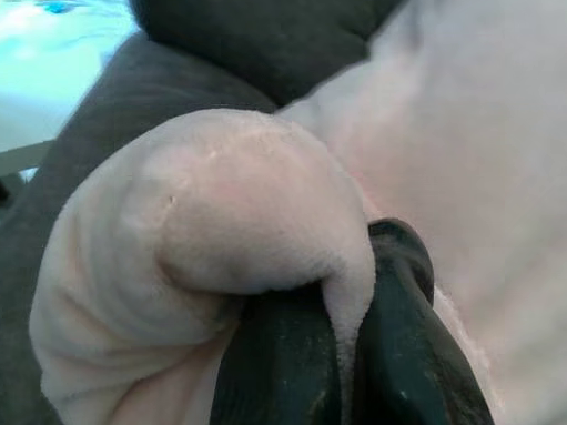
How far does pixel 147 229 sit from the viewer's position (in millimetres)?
61

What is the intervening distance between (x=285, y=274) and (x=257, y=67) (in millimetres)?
486

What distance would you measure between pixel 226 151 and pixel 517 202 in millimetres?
72

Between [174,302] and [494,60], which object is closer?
[174,302]

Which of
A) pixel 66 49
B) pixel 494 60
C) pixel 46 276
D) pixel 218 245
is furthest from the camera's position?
pixel 66 49

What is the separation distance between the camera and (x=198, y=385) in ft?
0.31

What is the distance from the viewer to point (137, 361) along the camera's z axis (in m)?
0.10

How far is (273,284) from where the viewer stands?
0.06m

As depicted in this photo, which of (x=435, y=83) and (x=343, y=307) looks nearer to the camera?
(x=343, y=307)

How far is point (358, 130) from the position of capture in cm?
11.5

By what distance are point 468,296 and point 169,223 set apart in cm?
6.6

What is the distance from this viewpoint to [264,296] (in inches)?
2.55

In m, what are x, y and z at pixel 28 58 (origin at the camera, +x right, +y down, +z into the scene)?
(-0.532, -0.321, 0.949)

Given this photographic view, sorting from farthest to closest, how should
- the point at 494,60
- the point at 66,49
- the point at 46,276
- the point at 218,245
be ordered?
the point at 66,49 > the point at 494,60 > the point at 46,276 > the point at 218,245

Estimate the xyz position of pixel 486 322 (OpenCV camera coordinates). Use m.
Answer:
(0.043, 0.023, 0.092)

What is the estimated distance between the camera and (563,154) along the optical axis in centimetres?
10.4

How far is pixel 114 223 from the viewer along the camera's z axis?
66mm

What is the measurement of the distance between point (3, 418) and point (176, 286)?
23.3cm

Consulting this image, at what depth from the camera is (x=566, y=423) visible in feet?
0.30

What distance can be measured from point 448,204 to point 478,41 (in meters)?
0.05

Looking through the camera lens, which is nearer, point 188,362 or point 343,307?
point 343,307

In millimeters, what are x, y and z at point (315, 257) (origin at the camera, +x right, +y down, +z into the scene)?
(4, 6, 61)

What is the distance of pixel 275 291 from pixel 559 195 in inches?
3.00
